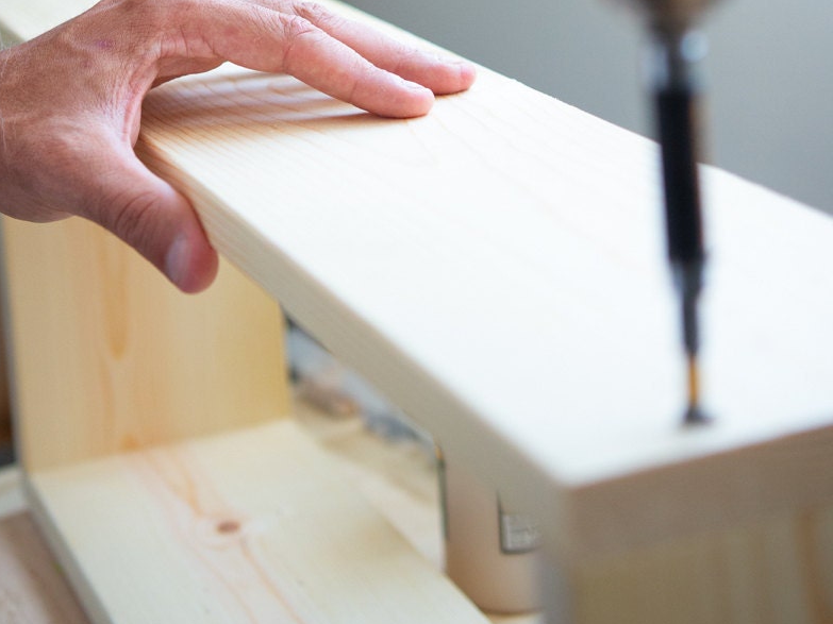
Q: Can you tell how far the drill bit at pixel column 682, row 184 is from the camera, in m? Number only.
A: 0.53
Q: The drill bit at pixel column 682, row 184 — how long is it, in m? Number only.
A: 0.10
